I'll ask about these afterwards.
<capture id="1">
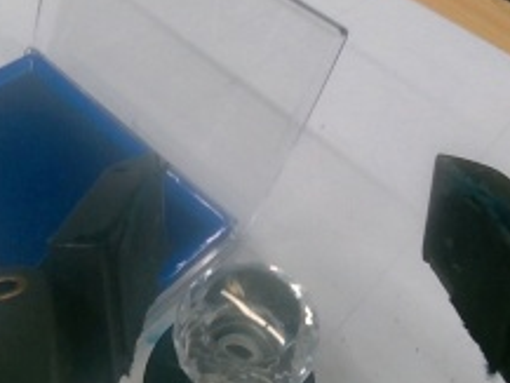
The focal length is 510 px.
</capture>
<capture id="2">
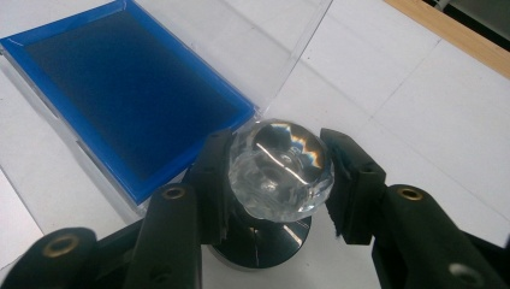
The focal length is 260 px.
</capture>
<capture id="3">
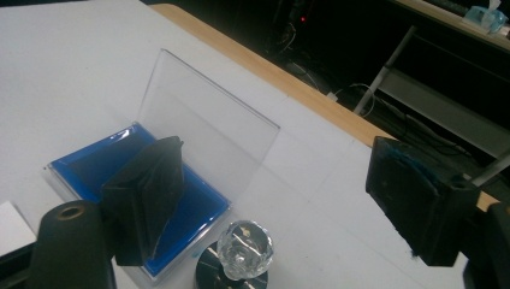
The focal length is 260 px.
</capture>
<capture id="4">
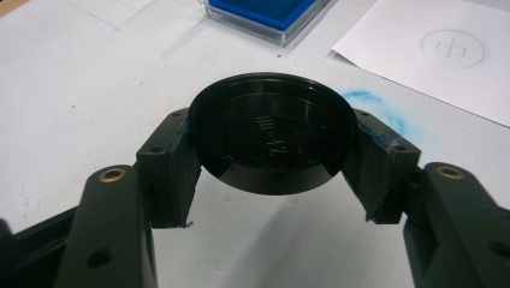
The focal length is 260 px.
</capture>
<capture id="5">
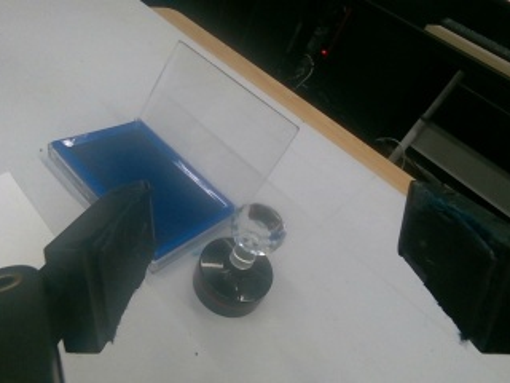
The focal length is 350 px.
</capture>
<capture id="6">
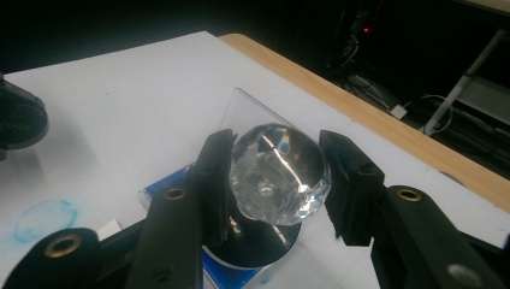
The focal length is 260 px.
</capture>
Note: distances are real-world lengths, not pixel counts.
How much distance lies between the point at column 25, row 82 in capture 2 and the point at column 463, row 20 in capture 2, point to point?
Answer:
1.714 m
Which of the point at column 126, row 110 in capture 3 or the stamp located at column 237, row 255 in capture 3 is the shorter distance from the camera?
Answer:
the stamp located at column 237, row 255 in capture 3
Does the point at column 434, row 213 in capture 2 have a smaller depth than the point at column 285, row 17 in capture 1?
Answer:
yes
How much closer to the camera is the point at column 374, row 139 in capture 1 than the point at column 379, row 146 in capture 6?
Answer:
0.111 m
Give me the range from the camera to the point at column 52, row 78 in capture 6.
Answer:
0.399 m
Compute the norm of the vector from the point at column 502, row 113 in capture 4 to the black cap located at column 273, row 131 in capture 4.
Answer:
0.150 m
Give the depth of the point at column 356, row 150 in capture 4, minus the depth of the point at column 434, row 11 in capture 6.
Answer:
-1.284 m
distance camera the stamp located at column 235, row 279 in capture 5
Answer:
0.226 m
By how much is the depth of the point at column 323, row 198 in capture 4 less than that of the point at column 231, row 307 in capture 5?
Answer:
0.082 m
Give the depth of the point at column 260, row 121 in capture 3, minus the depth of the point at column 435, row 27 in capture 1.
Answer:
-0.108 m
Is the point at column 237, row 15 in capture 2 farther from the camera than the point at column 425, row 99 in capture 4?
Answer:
yes
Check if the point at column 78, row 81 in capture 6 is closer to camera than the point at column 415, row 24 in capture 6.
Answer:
yes
